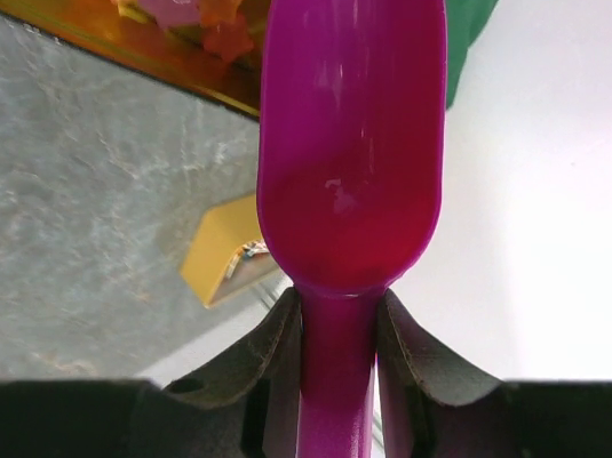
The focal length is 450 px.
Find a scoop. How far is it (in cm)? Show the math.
Position in the image: (349, 192)
Endpoints: (260, 225), (432, 232)
Size in pixels = √((432 − 260)² + (232 − 225)²) = 172 px
Real size ≈ 4.7 cm
Depth = focal length × real size ÷ size in pixels = 450 × 4.7 ÷ 172 = 12.3 cm
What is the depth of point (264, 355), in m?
0.09
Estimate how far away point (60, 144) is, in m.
0.24
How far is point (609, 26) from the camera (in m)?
0.44
